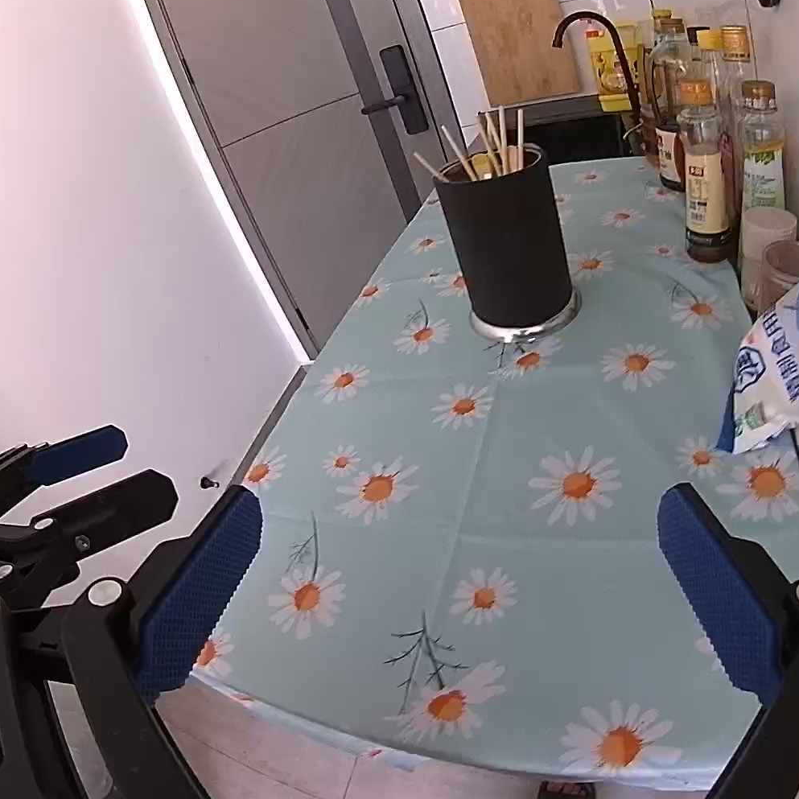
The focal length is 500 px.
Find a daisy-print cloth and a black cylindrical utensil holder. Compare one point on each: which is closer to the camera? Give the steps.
Daisy-print cloth: pixel (459, 585), depth ~ 29.6 cm
Black cylindrical utensil holder: pixel (504, 221), depth ~ 41.6 cm
Compare the depths: 29.6 < 41.6
Closer to the camera: daisy-print cloth
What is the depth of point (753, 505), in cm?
27.2
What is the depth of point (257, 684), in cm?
26.2
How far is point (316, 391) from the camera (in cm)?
51.3
